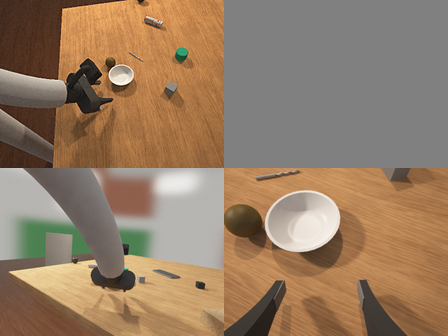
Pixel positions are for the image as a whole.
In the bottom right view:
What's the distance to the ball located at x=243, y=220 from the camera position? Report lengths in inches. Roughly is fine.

~5 inches

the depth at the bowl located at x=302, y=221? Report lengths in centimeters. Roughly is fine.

~16 centimeters

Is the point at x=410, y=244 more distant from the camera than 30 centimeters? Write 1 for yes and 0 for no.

0

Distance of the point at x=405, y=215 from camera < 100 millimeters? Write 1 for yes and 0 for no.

0

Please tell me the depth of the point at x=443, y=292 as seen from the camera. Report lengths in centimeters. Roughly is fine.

~14 centimeters

